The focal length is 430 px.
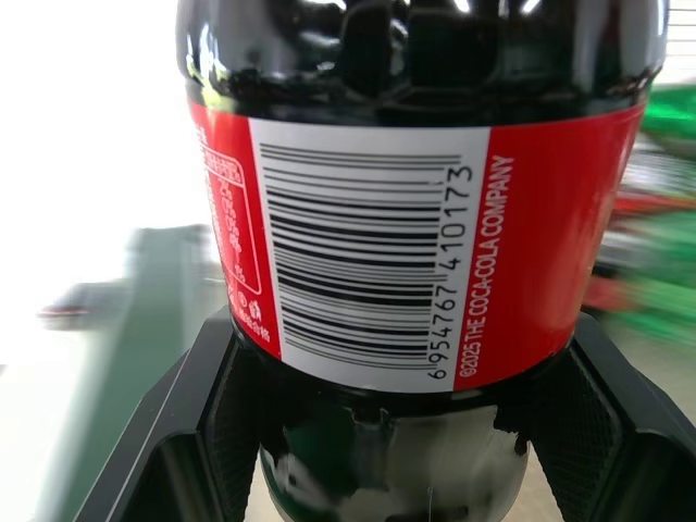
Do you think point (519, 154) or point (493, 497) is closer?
point (519, 154)

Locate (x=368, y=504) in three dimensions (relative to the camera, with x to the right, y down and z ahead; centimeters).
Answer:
(0.4, 4.0, 7.1)

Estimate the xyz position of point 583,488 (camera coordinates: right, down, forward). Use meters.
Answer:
(0.036, 0.035, 0.065)

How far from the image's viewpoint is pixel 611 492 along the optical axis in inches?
2.37

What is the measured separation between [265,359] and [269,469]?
29 millimetres

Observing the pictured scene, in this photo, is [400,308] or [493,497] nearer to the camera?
[400,308]

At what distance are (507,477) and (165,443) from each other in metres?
0.06

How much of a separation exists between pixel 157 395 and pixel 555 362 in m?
0.06

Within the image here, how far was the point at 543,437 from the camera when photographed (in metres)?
0.08

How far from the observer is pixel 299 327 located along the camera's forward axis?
5.9 centimetres

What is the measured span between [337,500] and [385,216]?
0.166ft

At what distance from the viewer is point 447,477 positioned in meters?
0.07

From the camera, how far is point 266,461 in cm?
8.0

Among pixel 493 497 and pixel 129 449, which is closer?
pixel 129 449

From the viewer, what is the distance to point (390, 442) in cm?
6.3

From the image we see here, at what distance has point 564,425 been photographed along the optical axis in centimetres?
6.9

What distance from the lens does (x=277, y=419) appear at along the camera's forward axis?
0.229 feet

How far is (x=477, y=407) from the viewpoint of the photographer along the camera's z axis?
6.2 cm

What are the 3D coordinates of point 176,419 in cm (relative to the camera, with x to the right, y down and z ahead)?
(-2.4, 2.2, 5.9)

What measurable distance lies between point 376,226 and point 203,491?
0.05m
